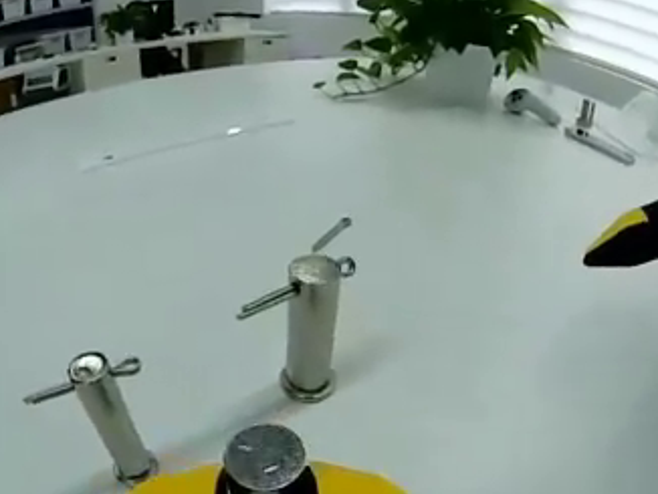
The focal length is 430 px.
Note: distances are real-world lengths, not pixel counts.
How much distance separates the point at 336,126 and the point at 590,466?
0.510 m

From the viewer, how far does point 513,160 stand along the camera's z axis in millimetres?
524

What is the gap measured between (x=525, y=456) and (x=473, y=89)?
75.0 cm

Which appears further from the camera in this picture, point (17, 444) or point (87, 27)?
point (87, 27)

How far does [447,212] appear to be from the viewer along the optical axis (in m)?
0.361

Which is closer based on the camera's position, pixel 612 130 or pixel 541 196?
pixel 541 196

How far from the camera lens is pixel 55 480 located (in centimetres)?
12.7

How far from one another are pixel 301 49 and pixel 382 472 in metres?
3.928

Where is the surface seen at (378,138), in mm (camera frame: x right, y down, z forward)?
(66, -141, 540)

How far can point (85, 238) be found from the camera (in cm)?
28.6

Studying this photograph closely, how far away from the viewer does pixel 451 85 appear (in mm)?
763

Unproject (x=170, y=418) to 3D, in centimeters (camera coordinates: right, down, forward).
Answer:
(-6.7, 7.5, 16.5)

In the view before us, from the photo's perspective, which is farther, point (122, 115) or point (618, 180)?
point (122, 115)

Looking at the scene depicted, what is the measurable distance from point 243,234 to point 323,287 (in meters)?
0.163

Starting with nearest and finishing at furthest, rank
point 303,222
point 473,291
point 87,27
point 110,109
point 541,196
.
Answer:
point 473,291
point 303,222
point 541,196
point 110,109
point 87,27

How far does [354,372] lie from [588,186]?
1.501ft

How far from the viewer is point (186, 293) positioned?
24.2 cm

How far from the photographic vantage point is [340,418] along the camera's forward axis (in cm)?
17.6

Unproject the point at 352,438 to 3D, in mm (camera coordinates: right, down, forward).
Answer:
(12, 80, 167)

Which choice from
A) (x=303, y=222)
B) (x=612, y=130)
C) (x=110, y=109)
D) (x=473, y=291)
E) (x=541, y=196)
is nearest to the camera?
(x=473, y=291)

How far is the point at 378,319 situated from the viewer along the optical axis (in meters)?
0.236

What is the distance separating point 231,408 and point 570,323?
0.214 m

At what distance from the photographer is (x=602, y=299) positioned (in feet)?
0.888
